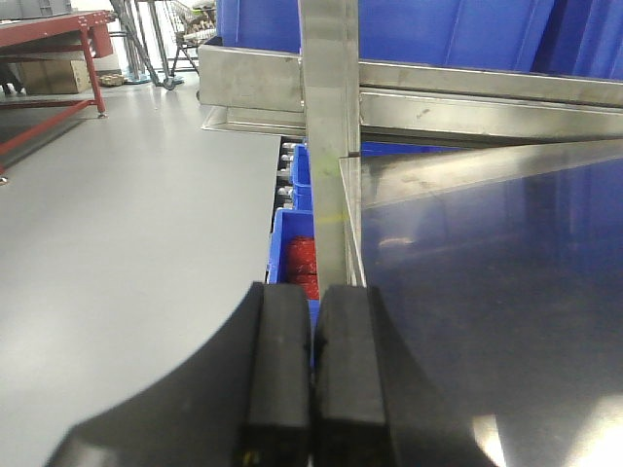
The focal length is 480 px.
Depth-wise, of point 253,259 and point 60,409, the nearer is point 60,409.
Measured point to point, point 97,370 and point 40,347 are 0.20 meters apart.
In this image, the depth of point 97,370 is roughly 1.33 meters.
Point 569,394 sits 0.26 meters from the camera.
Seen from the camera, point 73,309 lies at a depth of 1.52 meters.
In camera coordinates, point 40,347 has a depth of 1.39 meters.
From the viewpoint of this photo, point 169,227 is 1.98 meters away.
